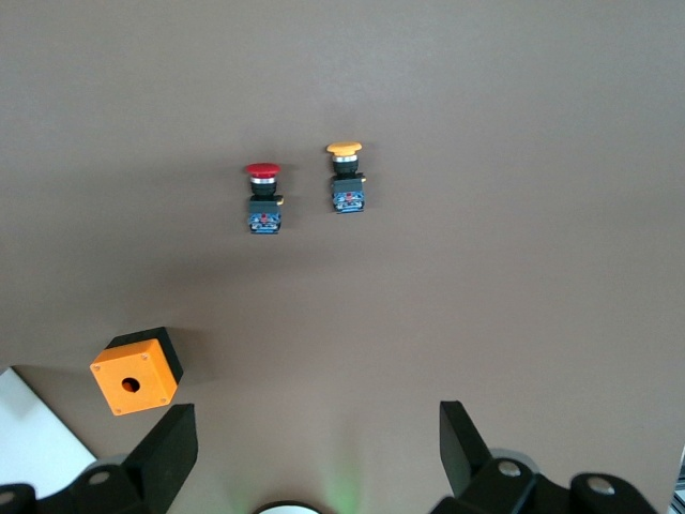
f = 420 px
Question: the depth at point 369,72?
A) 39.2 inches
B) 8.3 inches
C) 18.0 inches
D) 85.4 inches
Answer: C)

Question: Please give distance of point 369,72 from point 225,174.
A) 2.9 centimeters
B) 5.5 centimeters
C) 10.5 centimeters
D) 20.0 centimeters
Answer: D)

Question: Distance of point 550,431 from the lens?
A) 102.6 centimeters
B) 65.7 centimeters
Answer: B)

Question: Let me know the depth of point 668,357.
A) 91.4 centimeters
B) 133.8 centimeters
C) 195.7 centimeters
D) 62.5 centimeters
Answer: D)

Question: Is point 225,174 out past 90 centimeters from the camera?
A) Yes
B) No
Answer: B)

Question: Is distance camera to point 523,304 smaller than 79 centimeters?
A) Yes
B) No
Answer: A)

